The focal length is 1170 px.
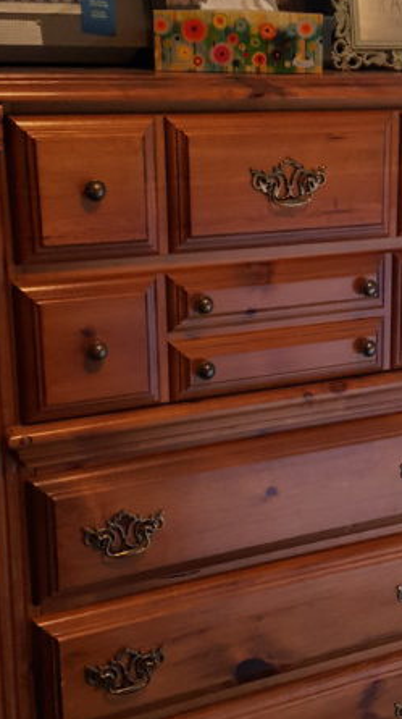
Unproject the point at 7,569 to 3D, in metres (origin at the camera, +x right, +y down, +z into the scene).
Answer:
(-0.26, 0.29, 1.61)

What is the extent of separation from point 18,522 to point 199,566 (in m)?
0.29

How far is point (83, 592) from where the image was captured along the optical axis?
5.40 feet

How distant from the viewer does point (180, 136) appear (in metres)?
1.57

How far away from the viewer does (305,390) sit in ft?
5.70

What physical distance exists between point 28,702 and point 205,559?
0.32 metres

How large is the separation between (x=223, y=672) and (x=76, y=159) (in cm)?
80

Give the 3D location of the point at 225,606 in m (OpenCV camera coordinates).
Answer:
(0.04, 0.37, 1.75)

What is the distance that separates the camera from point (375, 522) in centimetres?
186

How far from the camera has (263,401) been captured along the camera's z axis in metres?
1.70

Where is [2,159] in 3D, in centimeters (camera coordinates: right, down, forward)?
(-25, -25, 147)

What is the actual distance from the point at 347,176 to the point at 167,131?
30cm

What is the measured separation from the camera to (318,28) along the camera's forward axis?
1.81m

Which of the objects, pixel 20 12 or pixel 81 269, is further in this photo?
pixel 20 12

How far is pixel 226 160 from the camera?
1603 millimetres

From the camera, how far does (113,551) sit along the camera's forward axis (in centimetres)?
164

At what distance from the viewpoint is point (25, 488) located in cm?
159

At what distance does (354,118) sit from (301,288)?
26 centimetres

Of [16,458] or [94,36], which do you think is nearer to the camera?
[16,458]

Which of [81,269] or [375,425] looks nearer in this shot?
[81,269]

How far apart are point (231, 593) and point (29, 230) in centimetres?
63
